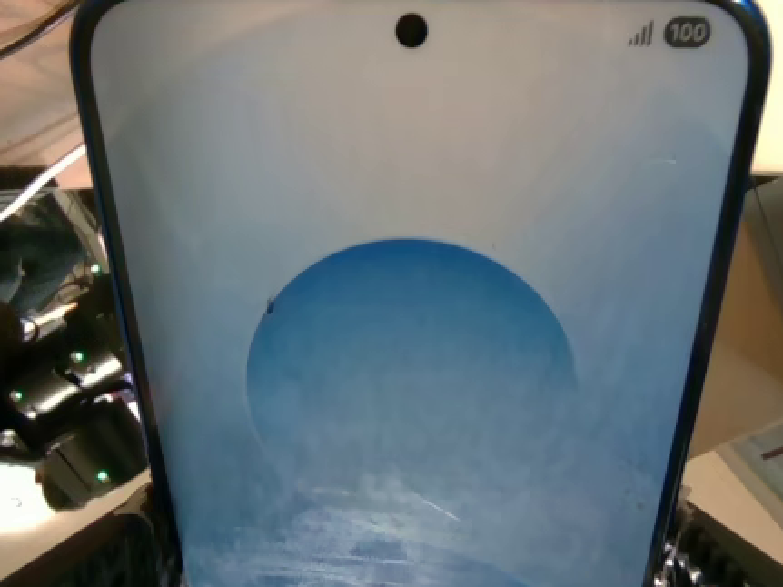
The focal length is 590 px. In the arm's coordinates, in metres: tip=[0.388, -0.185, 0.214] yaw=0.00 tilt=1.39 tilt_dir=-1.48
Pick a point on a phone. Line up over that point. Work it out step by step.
Phone: at (420, 177)
Going straight down, the gripper lands at: (413, 525)
Gap right in the image ≈ 0.027 m
Gap up in the image ≈ 0.012 m
Image right, in the arm's axes = (cos(yaw), sin(yaw)) = (cos(0.00), sin(0.00)) = (1.000, 0.000)
Image up, in the arm's axes = (-sin(yaw), cos(yaw)) = (0.000, 1.000)
Move = gap right × image right + gap up × image up = 0.027 × (1.000, 0.000) + 0.012 × (0.000, 1.000) = (0.027, 0.012) m
New position = tip + move = (0.388, -0.185) + (0.027, 0.012) = (0.415, -0.173) m
Distance to move = √(0.027² + 0.012²) = 0.030 m
Lined up before moving (within 0.02 m)? 0.030 ≥ 0.02, so no
